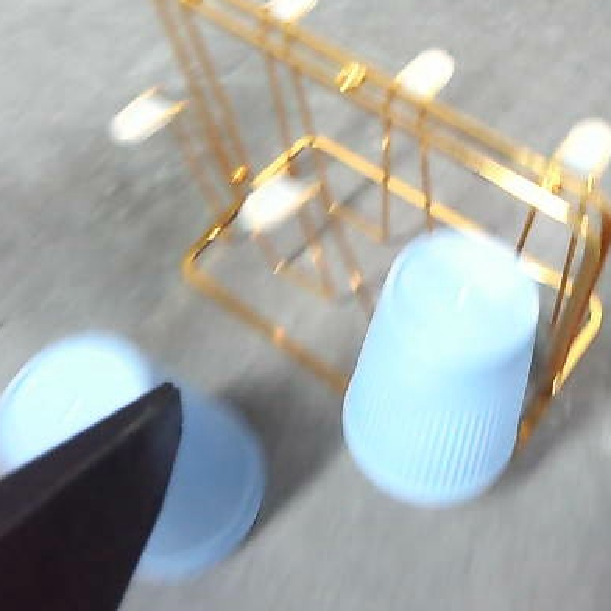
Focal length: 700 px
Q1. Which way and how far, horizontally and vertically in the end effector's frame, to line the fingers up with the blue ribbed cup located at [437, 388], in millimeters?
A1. 12 mm to the right and 68 mm down.

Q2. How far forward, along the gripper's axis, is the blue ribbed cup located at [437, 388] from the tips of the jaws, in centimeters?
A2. 10.7 cm.

